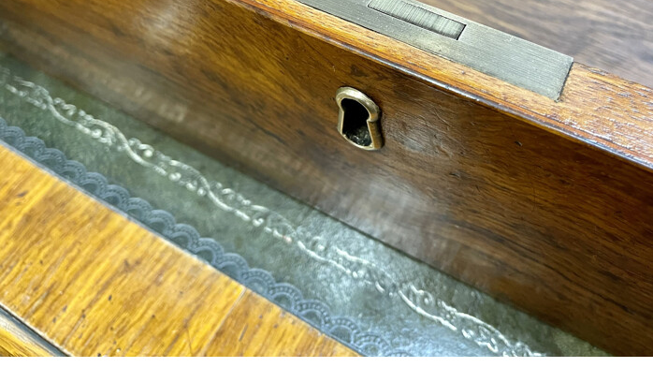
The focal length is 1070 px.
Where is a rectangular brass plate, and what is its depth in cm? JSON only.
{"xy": [425, 26], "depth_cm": 19.9}
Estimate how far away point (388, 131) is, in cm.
21.1
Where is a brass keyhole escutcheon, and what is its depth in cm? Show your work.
Pixel: (358, 119)
Edge pixels: (342, 86), (373, 150)
Apparent span = √((373 − 342)² + (150 − 86)²) = 71 px
True span ≈ 1.4 cm
Depth = focal length × true span / apparent span = 1070 × 1.4 / 71 = 21.1 cm
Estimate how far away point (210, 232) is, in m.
0.260
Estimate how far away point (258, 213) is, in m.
0.264
